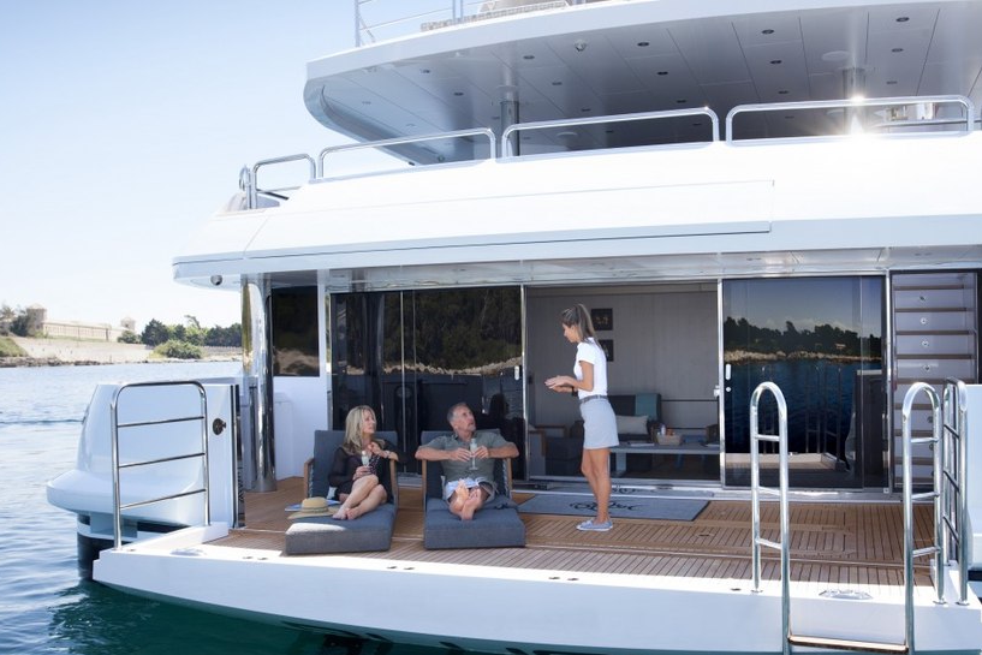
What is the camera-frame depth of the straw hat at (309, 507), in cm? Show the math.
Edges: (286, 510), (337, 504)
Physical size across the line of sight ≈ 35.1 cm
Size in pixels = √((337 - 286)² + (510 - 504)²) = 51 px
Focal length ≈ 930 px
Distance from the camera = focal length · physical size / size in pixels = 930 · 35.1 / 51 = 640.1 cm
